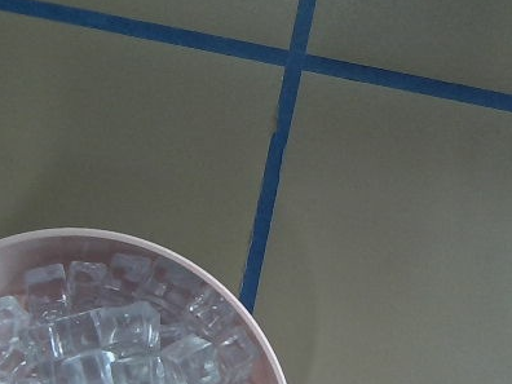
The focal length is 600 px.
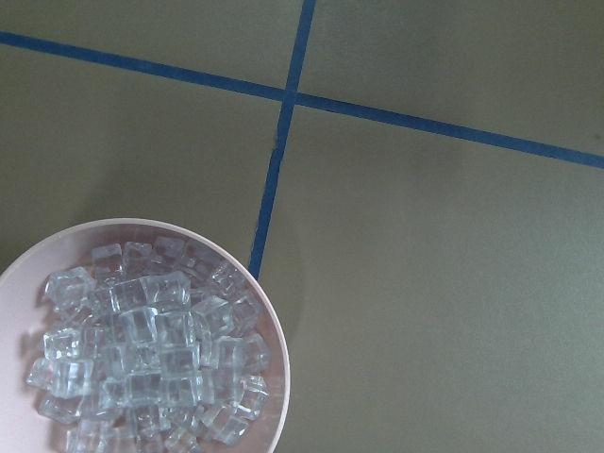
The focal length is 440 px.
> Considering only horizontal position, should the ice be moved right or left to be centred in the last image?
right
